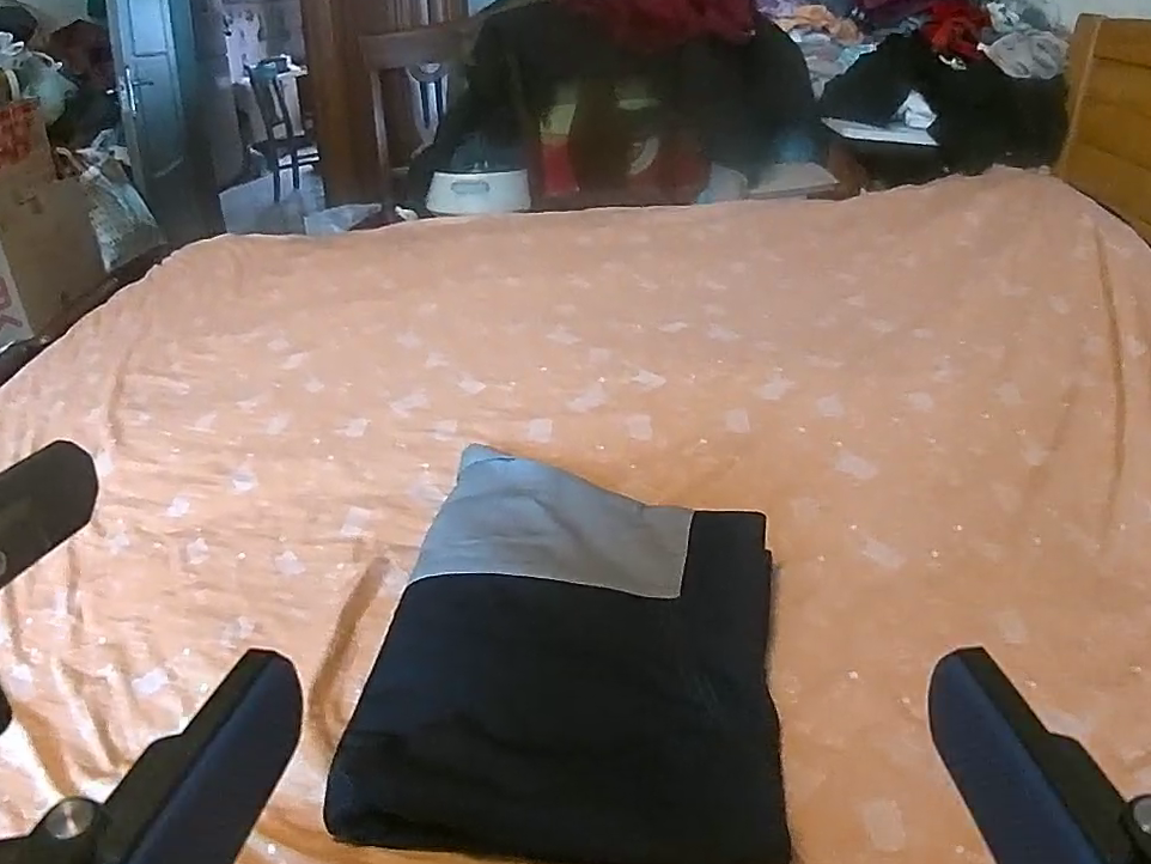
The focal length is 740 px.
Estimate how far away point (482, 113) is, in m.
1.592
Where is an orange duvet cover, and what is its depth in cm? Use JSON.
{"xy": [981, 424], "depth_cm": 66.3}
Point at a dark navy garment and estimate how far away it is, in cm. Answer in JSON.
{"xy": [543, 715], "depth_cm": 41.6}
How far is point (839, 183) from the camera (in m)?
1.411
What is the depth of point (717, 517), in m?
0.564
